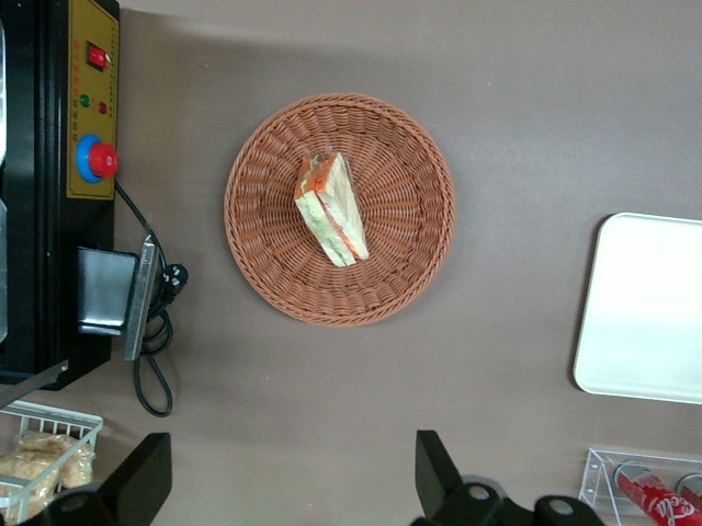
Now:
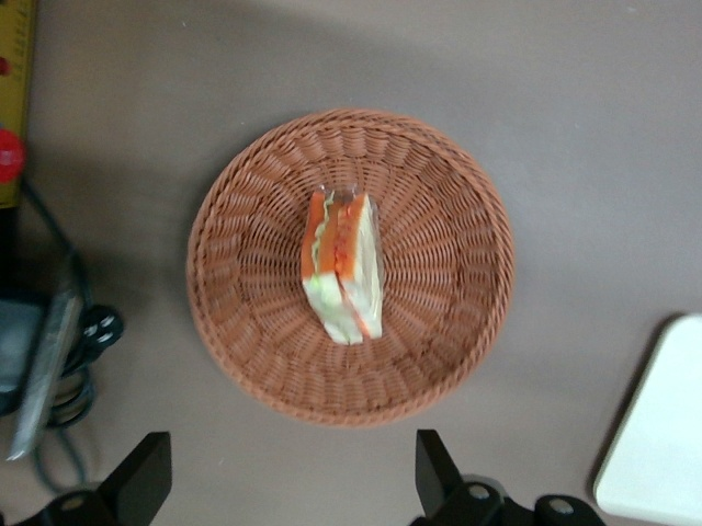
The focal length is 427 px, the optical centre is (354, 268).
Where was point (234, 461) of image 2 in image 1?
[276, 376]
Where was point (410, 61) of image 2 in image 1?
[359, 61]
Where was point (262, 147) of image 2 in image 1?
[263, 130]
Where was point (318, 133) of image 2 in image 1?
[299, 115]
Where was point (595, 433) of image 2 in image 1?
[563, 324]
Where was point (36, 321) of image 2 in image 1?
[131, 268]
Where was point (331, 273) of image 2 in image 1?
[311, 191]
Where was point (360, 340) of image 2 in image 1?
[352, 259]
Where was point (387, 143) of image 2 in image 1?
[347, 115]
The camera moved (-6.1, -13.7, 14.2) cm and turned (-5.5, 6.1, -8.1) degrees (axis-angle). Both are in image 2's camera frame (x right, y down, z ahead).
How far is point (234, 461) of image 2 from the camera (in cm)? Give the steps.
Same point in image 1: (276, 376)
Lens distortion: small
With the camera's turn undone = (276, 376) rotated by (5.5, -6.1, 8.1) degrees = (218, 320)
Disparity in y = 320 − 461 = -141 px
Pixels from centre = 320 − 268 = 52 px
Depth = (focal length × move down − pixels from centre × move ahead) ÷ disparity = (427 × (-13.7) − 52 × 14.2) ÷ (-141) = (-5849.9 − 738.4) ÷ (-141) = -6588.3 ÷ (-141) = 46.7 cm
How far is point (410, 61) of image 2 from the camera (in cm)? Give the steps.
Same point in image 1: (359, 61)
Lens distortion: small
With the camera's turn undone = (359, 61) rotated by (5.5, -6.1, 8.1) degrees = (346, 7)
Disparity in x = 346 − 410 = -64 px
Pixels from centre = 346 − 354 = -8 px
Depth = (focal length × move right − pixels from centre × move ahead) ÷ disparity = (427 × (-6.1) − (-8) × 14.2) ÷ (-64) = (-2604.7 − (-113.6)) ÷ (-64) = -2491.1 ÷ (-64) = 38.9 cm
